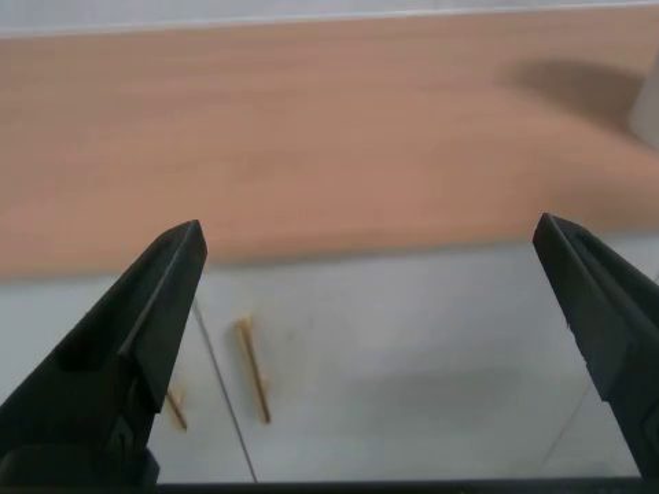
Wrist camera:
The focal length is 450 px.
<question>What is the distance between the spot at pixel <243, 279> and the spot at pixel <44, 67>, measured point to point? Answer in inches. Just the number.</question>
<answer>19.5</answer>
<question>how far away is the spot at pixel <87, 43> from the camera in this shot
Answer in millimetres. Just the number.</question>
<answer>691</answer>
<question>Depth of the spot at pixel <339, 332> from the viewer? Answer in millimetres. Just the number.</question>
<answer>377</answer>
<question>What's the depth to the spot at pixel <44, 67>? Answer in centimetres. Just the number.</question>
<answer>59.5</answer>
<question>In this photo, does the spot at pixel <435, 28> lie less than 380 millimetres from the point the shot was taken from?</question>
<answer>No</answer>
